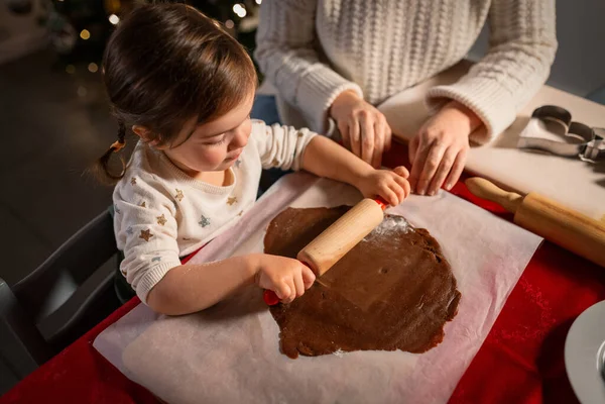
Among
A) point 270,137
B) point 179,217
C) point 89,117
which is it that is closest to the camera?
point 179,217

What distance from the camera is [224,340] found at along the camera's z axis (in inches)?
24.8

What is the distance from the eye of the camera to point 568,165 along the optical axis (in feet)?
2.76

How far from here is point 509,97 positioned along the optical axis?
0.91 meters

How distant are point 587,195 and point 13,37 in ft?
9.15

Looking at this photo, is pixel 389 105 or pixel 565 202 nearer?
pixel 565 202

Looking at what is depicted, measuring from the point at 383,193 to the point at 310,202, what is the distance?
131 millimetres

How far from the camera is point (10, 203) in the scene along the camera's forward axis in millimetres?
1812

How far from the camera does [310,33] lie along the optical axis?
3.43 feet

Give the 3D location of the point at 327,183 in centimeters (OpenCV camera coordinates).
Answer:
(5, -3, 86)

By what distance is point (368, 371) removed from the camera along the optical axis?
1.95ft

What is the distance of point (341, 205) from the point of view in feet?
2.70

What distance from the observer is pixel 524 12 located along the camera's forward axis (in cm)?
95

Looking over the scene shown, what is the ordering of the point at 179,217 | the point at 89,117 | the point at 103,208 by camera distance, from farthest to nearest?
the point at 89,117 → the point at 103,208 → the point at 179,217

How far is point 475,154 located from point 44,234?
5.02 feet

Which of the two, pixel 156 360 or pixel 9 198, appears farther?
pixel 9 198

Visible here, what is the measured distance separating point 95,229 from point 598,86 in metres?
2.01

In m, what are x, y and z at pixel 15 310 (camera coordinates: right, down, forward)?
(-0.42, 0.16, 0.68)

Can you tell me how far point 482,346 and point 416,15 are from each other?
2.13 feet

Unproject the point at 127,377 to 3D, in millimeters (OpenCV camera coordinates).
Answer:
(-228, 228, 606)

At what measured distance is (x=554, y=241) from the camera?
738mm

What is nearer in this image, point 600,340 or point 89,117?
point 600,340

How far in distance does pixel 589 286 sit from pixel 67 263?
826 millimetres
